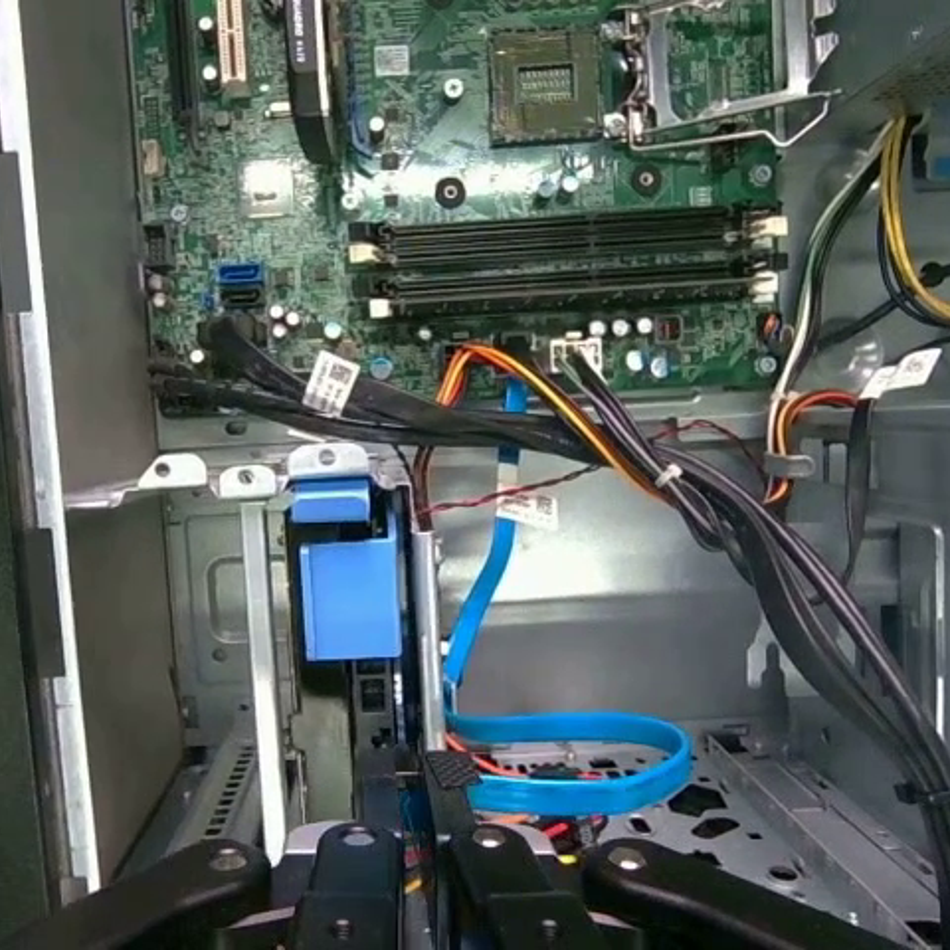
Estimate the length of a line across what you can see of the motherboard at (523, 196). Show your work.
Physical size ≈ 24.5 cm
Endpoints: (141, 196), (776, 196)
Apparent size = 776 − 141 = 635 px
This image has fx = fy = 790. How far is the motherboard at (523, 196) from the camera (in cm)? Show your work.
Depth = focal length × physical size ÷ apparent size = 790 × 24.5 ÷ 635 = 30.5 cm
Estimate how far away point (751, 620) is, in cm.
32.9
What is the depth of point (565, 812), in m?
0.158
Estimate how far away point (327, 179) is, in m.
0.304
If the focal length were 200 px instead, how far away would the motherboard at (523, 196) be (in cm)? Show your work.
Depth = focal length × physical size ÷ apparent size = 200 × 24.5 ÷ 635 = 7.7 cm
